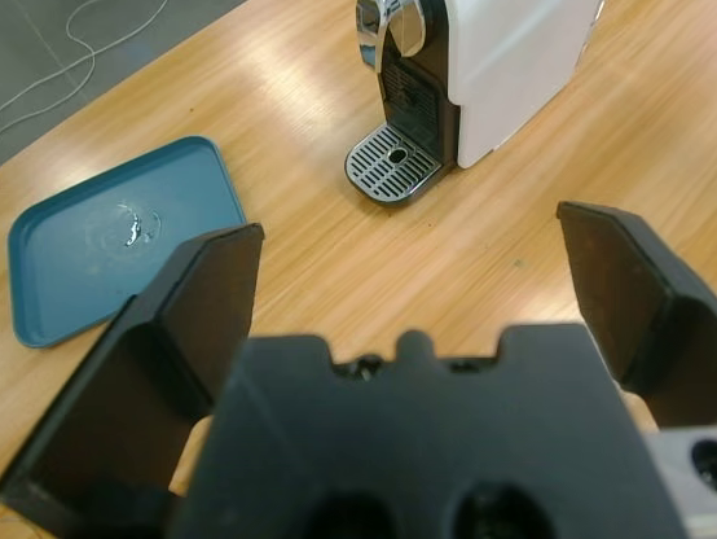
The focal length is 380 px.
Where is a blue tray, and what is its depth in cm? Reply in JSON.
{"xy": [92, 244], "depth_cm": 40.2}
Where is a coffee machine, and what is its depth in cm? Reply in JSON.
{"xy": [478, 8], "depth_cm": 24.0}
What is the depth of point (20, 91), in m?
1.617
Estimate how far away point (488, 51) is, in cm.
27.7
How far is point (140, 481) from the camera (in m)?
0.069
